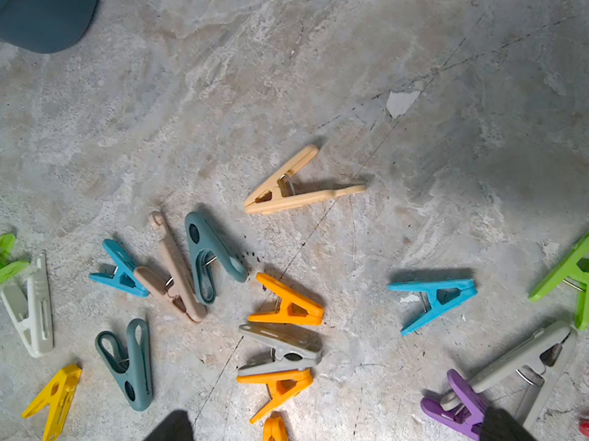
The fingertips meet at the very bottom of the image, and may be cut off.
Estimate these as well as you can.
In your own frame, how far and which ways do you need to move to touch the beige pin at <271, 188>?
A. 1 in to the left / 0 in up / 6 in forward
B. 1 in to the right / 0 in up / 6 in forward
A
the orange pin at <286, 307> less than 10 in from the end effector fingertips
A. Yes
B. No
A
